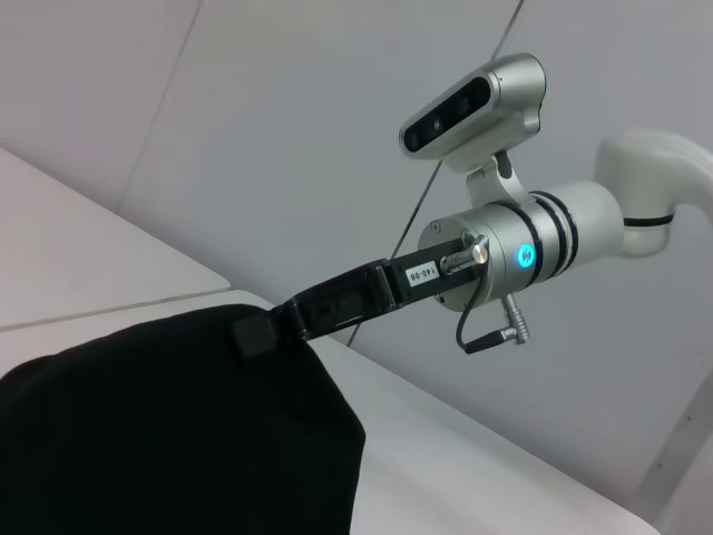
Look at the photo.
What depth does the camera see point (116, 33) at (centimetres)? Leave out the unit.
95.2
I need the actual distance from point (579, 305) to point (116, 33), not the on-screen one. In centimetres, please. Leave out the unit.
71.8
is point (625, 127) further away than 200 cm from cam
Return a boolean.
False
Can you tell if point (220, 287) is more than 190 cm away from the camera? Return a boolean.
False
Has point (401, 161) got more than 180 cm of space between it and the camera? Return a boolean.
False
